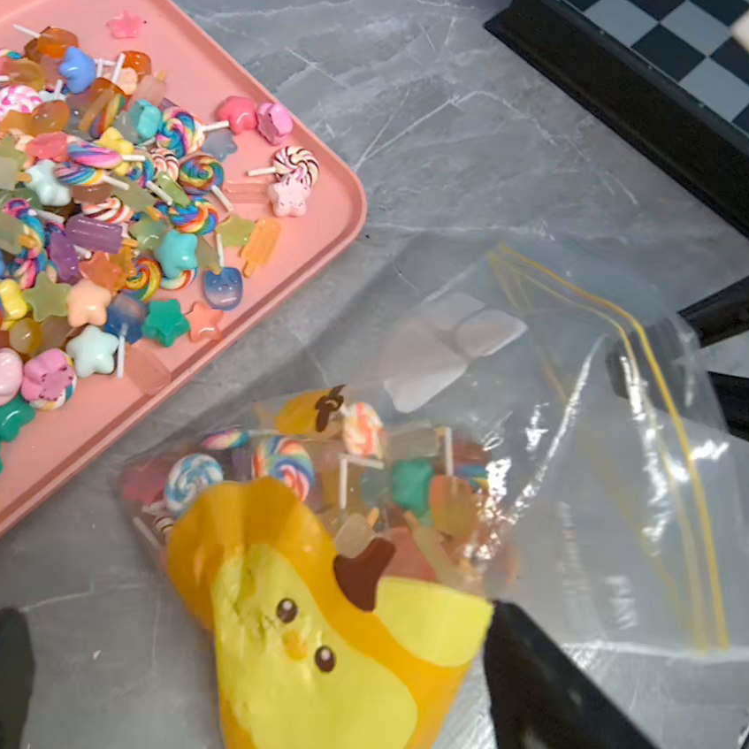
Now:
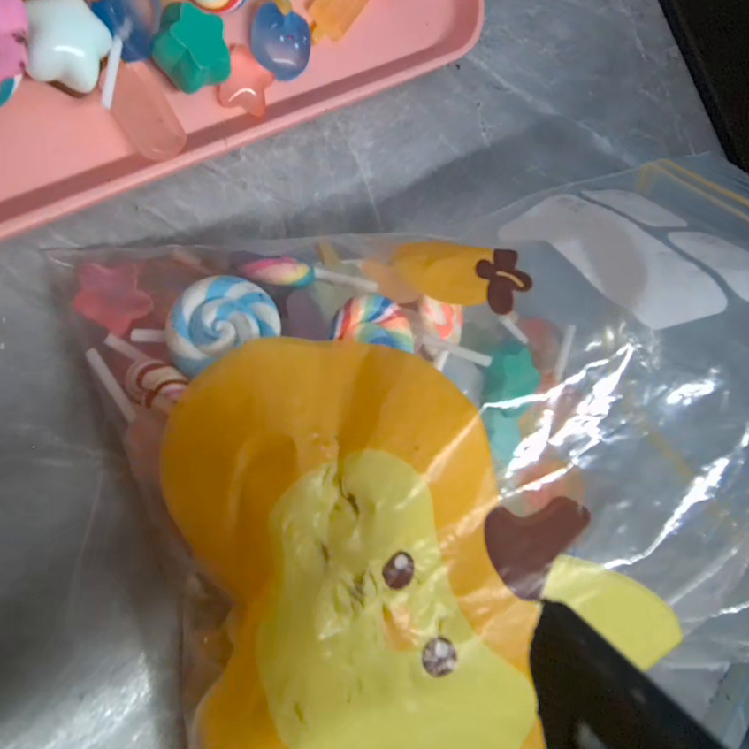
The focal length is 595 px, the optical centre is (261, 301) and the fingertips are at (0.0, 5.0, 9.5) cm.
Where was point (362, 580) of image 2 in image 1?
[261, 620]
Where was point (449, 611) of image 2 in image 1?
[325, 629]
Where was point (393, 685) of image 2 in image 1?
[300, 682]
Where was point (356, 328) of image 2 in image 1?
[263, 462]
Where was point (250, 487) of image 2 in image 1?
[206, 578]
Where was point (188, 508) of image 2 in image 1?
[193, 595]
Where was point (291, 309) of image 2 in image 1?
[235, 461]
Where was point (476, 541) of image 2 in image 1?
[330, 581]
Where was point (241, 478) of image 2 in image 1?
[200, 573]
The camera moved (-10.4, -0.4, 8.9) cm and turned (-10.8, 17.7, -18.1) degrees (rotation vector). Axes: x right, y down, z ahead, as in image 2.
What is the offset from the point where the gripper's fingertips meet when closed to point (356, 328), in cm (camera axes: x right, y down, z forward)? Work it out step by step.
In image 1: (263, 462)
Lens distortion: small
Without the rotation = (263, 462) rotated by (10.8, -17.7, 18.1) degrees = (44, 316)
Parallax in x = 44 - 356 = -312 px
Pixels from centre = 44 - 261 = -217 px
Depth = (focal length * move right - pixels from centre * move ahead) / parallax = (595 * (-10.4) - (-217) * 8.9) / (-312) = (-6188 - (-1931.3)) / (-312) = -4256.7 / (-312) = 13.6 cm
Right of the camera = (x - centre x) * depth / focal length = (356 - 261) * 13.6 / 595 = 2.2 cm
Down from the camera = (y - centre y) * depth / focal length = (328 - 301) * 13.6 / 595 = 0.6 cm
Offset = (right, down, depth) - fingertips = (2.2, 0.6, 13.6) - (0.0, 5.0, 9.5) = (2.2, -4.4, 4.1) cm
Between the fingers? no
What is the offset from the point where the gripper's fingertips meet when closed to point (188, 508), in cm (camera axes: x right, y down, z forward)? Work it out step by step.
In image 1: (193, 595)
Lens distortion: small
Without the rotation = (193, 595) rotated by (10.8, -17.7, 18.1) degrees = (-69, 425)
Parallax in x = -69 - 188 = -257 px
Pixels from centre = -69 - 261 = -330 px
Depth = (focal length * move right - pixels from centre * move ahead) / parallax = (595 * (-10.4) - (-330) * 8.9) / (-257) = (-6188 - (-2937)) / (-257) = -3251 / (-257) = 12.6 cm
Right of the camera ~ -1.5 cm
Down from the camera ~ 4.1 cm
Offset = (right, down, depth) - fingertips = (-1.5, 4.1, 12.6) - (0.0, 5.0, 9.5) = (-1.5, -0.9, 3.1) cm
Between the fingers? no
